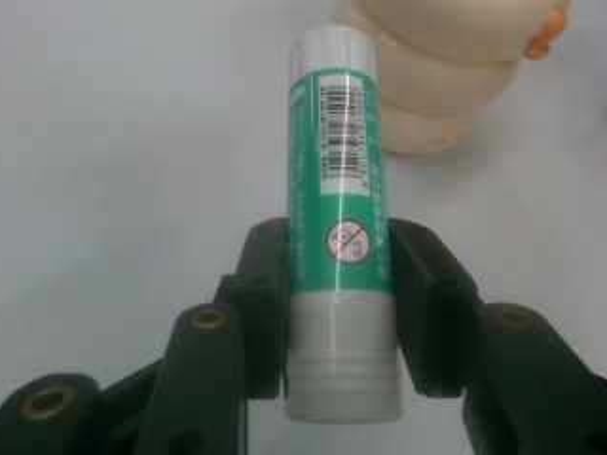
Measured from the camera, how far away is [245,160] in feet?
0.690

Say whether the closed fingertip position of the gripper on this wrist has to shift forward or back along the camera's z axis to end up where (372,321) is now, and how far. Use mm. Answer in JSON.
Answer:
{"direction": "back", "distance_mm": 36}

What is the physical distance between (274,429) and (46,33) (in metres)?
0.235

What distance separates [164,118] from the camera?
211mm

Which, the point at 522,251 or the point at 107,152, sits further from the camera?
the point at 522,251

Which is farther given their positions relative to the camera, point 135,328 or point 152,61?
point 152,61

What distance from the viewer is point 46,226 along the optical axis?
0.169 metres

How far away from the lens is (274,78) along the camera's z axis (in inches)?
9.68

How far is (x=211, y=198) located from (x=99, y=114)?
73 millimetres

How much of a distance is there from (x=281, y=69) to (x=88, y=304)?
173 mm

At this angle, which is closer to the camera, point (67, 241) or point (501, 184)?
point (67, 241)

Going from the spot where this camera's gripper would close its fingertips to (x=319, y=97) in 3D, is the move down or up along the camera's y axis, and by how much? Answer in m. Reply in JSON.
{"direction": "up", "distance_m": 0.036}

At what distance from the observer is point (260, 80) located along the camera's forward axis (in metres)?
0.243

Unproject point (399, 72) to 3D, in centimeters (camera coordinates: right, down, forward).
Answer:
(4.4, -7.1, 18.9)

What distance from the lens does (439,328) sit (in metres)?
0.066

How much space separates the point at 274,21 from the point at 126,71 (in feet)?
0.352

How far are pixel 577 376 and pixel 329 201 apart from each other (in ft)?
0.169

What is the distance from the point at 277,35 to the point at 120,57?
0.100m

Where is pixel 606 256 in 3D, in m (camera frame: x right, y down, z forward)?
(0.173, 0.017, 0.236)

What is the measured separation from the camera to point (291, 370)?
0.076m

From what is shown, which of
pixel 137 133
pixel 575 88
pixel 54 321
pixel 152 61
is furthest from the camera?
pixel 575 88

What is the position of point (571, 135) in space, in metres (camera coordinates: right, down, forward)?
(0.187, -0.064, 0.287)

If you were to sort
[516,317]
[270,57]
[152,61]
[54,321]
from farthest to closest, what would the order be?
[270,57], [152,61], [54,321], [516,317]

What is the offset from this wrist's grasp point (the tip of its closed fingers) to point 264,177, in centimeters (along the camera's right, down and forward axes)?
(-2.8, -3.2, 9.6)

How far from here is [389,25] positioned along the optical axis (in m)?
0.178

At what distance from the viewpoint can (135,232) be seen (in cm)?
17.7

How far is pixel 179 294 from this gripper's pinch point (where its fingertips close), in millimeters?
84
